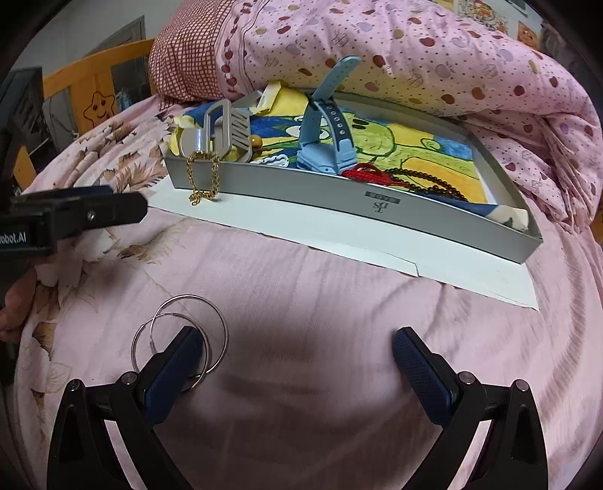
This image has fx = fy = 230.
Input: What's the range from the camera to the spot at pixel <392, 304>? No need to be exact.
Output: 12 centimetres
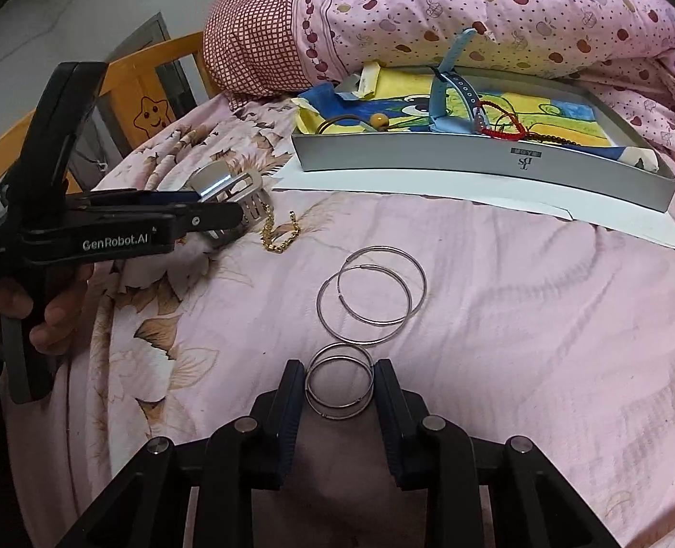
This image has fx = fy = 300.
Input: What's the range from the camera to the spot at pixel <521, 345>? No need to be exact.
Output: 10 centimetres
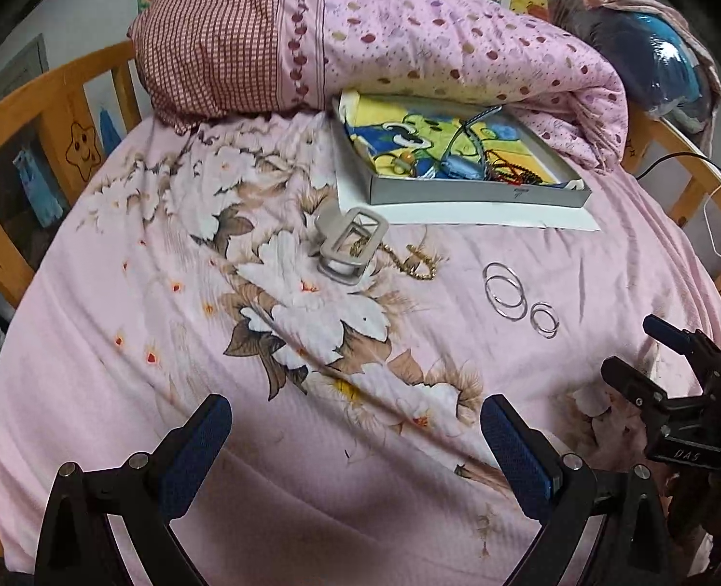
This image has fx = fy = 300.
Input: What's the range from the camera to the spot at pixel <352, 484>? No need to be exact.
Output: 14 centimetres
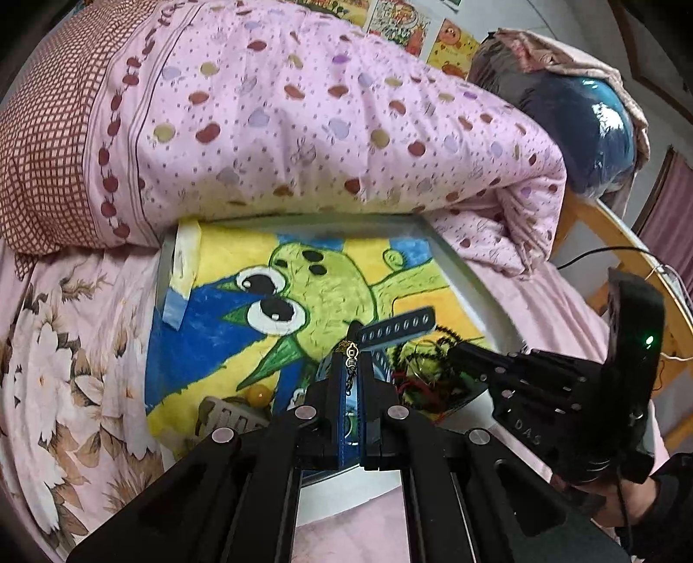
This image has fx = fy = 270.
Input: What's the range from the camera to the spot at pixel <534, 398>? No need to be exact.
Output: 12 centimetres
